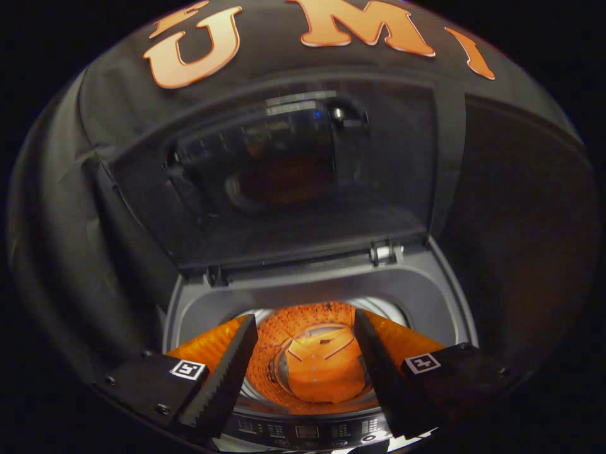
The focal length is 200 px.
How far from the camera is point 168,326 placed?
19.7 centimetres

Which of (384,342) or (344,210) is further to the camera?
(344,210)

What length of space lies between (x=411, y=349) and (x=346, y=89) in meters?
0.268

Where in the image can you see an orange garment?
(323, 369)

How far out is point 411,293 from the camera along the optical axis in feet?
0.762

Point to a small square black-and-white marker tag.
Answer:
(188, 369)

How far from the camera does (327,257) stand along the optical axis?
0.271 meters

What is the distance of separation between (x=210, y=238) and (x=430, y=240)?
321mm

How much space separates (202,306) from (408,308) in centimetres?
29.7

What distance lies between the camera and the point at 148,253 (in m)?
0.530

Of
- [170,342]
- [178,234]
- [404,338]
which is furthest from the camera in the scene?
[178,234]

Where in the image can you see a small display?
[307,431]

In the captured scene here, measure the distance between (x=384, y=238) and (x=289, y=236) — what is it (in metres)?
0.129

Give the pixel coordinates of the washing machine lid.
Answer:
[298, 183]

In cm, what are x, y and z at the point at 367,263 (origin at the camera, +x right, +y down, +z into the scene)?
(8.5, 5.6, 25.8)

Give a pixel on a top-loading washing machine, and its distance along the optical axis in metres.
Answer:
[449, 296], 0.176 metres

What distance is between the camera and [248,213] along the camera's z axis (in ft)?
0.833

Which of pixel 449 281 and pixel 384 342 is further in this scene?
pixel 449 281

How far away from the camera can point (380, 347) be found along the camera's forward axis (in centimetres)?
8.3

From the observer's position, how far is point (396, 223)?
0.862 feet

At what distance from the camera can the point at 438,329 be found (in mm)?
165

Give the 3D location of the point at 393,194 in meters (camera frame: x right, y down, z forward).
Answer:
(0.120, -0.050, 0.249)

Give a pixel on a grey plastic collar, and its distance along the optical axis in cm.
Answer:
(209, 309), 25.4 cm
